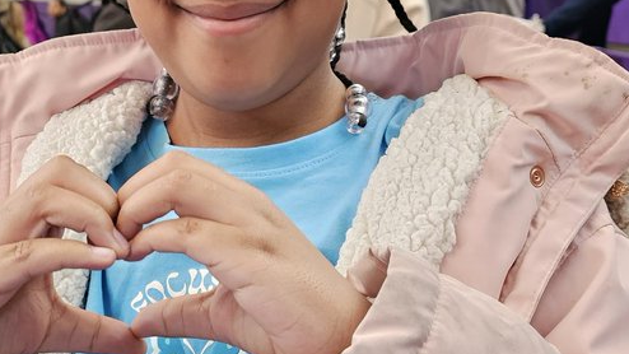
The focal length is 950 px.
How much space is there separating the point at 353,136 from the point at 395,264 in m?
0.37

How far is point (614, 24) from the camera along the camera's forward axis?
7134 mm

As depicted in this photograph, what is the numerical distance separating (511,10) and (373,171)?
3323 millimetres

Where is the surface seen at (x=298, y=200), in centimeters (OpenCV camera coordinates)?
(-2, 2, 93)

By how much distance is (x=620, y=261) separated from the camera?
2.76 ft

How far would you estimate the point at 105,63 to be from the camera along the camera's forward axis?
1047mm

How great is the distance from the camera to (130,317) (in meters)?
0.90

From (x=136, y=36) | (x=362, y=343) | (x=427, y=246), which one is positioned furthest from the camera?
(x=136, y=36)

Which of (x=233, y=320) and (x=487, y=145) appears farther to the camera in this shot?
(x=487, y=145)

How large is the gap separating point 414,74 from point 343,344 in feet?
1.67

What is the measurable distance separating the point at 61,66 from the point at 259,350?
0.50m

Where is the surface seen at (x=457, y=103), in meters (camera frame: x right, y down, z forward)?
(0.14, -0.07, 0.92)

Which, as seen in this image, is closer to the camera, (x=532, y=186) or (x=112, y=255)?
(x=112, y=255)

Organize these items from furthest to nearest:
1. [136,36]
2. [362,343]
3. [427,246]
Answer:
[136,36] → [427,246] → [362,343]

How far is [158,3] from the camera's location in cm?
85

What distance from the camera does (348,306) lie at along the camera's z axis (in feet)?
2.11

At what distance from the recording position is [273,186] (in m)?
0.94

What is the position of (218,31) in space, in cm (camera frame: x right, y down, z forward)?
(-9, -13, 83)

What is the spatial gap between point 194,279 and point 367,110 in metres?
0.26

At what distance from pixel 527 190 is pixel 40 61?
540mm

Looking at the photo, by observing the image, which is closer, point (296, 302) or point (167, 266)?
point (296, 302)

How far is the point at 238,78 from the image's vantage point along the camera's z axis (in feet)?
2.81

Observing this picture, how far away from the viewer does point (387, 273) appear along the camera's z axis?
0.64 meters
